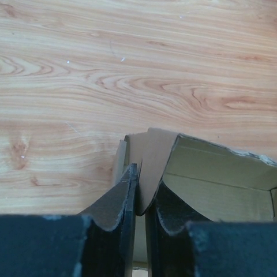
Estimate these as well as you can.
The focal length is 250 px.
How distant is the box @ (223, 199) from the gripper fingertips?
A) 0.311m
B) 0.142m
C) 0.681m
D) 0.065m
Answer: B
